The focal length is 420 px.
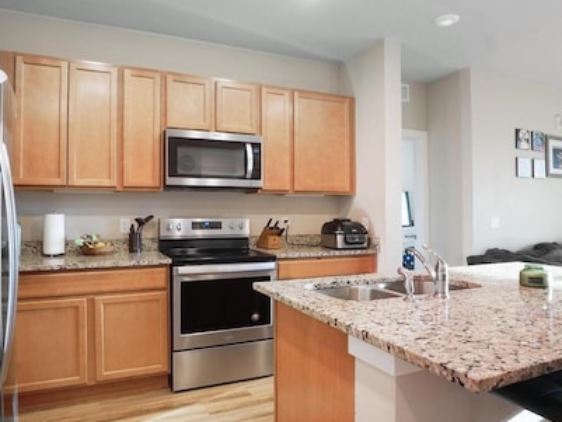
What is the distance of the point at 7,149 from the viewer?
1.72m

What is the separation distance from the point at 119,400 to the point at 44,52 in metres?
2.50

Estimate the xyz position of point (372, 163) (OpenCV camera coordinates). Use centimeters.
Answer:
(77, -40, 358)

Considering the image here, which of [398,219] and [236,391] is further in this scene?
[398,219]

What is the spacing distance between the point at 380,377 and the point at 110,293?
2.09 meters

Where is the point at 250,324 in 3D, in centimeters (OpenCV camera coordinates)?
(-22, 81, 299)

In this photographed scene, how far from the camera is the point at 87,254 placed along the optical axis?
2.97 metres

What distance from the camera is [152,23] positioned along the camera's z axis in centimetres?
324

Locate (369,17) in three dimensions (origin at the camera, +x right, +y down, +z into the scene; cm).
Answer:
(64, -140, 313)

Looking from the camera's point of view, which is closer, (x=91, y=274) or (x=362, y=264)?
(x=91, y=274)

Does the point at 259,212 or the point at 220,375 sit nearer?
the point at 220,375

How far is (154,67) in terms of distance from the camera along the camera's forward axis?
345 centimetres

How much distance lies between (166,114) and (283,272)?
4.77 ft

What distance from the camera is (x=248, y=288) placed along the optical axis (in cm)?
298

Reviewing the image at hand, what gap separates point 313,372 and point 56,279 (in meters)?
1.83

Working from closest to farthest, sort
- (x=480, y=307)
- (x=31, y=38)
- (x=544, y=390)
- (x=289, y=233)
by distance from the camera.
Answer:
(x=544, y=390)
(x=480, y=307)
(x=31, y=38)
(x=289, y=233)

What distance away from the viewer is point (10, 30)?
3039mm

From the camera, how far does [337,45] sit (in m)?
3.65

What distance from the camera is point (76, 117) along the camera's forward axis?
2.90 metres

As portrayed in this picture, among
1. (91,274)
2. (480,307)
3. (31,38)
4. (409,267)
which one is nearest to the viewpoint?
(480,307)

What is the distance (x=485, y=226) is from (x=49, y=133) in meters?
3.90

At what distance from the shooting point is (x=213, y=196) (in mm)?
3588

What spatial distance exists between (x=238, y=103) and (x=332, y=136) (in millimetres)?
887
